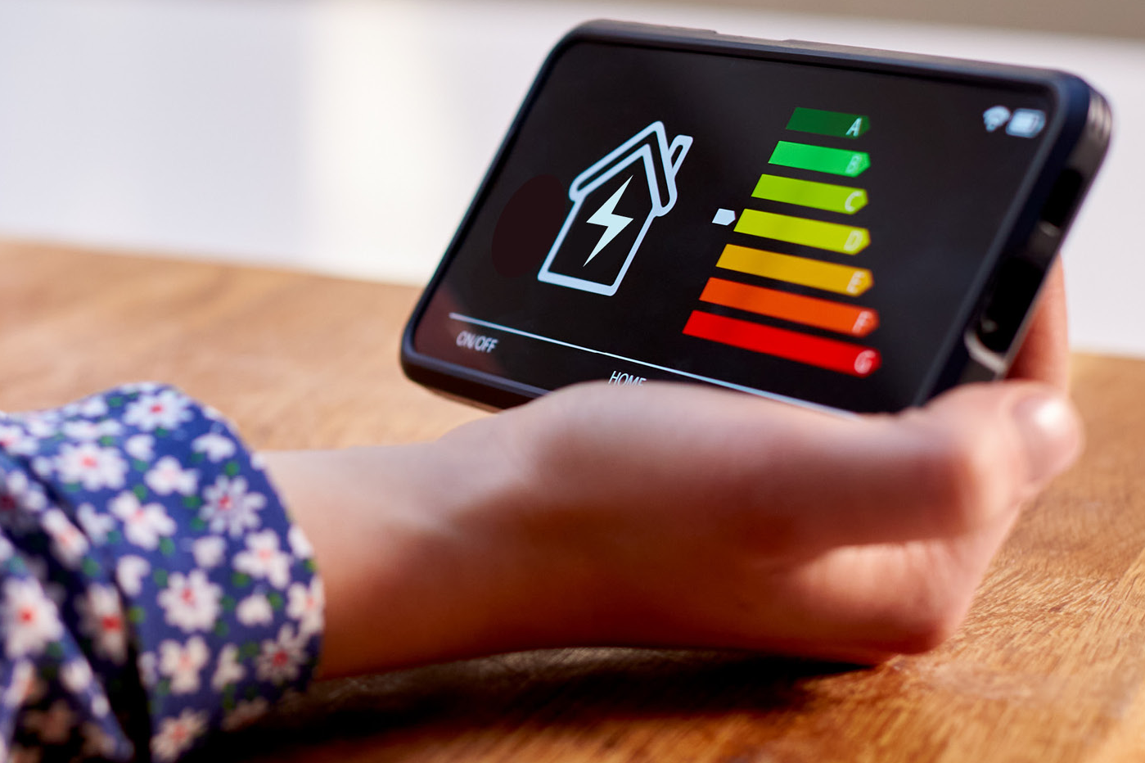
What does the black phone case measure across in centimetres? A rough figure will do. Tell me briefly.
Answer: About 7 cm across.
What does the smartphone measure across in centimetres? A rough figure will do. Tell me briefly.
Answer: About 7 cm across.
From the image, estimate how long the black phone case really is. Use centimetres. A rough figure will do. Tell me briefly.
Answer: 12 cm.
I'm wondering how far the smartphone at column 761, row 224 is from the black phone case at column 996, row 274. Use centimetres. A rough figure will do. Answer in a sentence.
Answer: My estimate is 5 cm.
